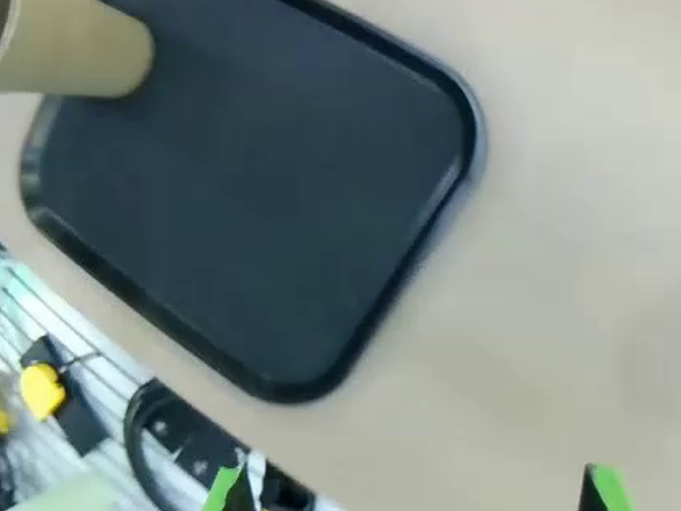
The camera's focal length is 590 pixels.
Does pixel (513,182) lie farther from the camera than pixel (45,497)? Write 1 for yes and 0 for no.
0

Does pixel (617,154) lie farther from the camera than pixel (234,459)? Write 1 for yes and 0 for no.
0

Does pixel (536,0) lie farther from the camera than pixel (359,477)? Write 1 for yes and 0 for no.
0

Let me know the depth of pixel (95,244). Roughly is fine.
46 centimetres

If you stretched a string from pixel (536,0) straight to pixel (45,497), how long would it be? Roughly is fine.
69 centimetres

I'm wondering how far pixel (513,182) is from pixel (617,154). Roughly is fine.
7 centimetres

